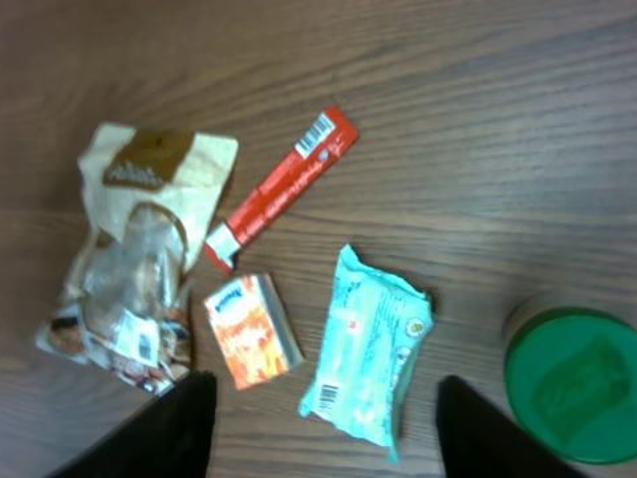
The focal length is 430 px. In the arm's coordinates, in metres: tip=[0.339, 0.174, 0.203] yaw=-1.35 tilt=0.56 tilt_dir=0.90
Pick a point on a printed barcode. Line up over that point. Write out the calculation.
Printed barcode: at (327, 391)
Going straight down, the gripper lands at: (443, 287)
Error right in the picture ≈ -0.077 m
Error up in the picture ≈ -0.075 m
Picture right, in the arm's axes = (cos(yaw), sin(yaw)) = (cos(-1.35), sin(-1.35)) = (0.219, -0.976)
Picture up, in the arm's axes = (-sin(yaw), cos(yaw)) = (0.976, 0.219)
Move = error right × picture right + error up × picture up = -0.077 × (0.219, -0.976) + (-0.075) × (0.976, 0.219) = (-0.090, 0.059) m
New position = tip + move = (0.339, 0.174) + (-0.090, 0.059) = (0.249, 0.233) m
Length of the move = √((-0.090)² + 0.059²) = 0.108 m
Lined up to begin with (within 0.02 m)? 0.108 ≥ 0.02, so no
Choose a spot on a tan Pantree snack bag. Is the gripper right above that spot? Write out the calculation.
Tan Pantree snack bag: at (153, 171)
Going straight down, the gripper lands at: (443, 287)
Error right in the picture ≈ -0.235 m
Error up in the picture ≈ 0.087 m
Picture right, in the arm's axes = (cos(yaw), sin(yaw)) = (cos(-1.35), sin(-1.35)) = (0.219, -0.976)
Picture up, in the arm's axes = (-sin(yaw), cos(yaw)) = (0.976, 0.219)
Move = error right × picture right + error up × picture up = -0.235 × (0.219, -0.976) + 0.087 × (0.976, 0.219) = (0.033, 0.248) m
New position = tip + move = (0.339, 0.174) + (0.033, 0.248) = (0.372, 0.422) m
Length of the move = √(0.033² + 0.248²) = 0.250 m
Lined up (within 0.02 m)? 0.250 ≥ 0.02, so no
